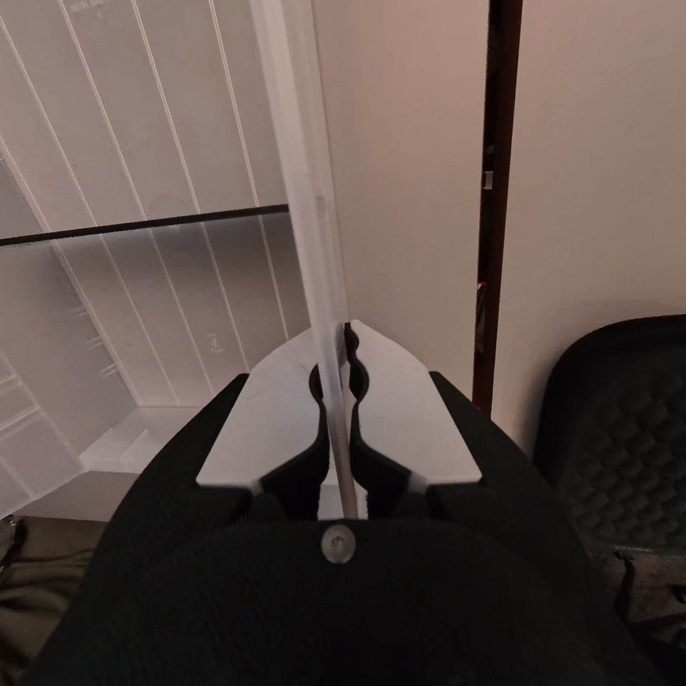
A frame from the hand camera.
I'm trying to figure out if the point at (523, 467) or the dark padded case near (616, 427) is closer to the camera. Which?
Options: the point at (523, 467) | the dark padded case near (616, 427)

the point at (523, 467)

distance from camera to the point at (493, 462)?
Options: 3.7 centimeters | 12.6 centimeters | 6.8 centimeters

6.8 centimeters

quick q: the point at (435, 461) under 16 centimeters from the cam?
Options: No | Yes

Yes

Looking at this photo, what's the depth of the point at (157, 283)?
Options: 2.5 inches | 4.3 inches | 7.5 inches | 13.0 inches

7.5 inches

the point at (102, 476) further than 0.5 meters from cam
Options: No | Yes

No

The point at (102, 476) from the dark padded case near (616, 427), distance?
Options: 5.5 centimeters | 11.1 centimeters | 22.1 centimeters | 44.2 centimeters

44.2 centimeters

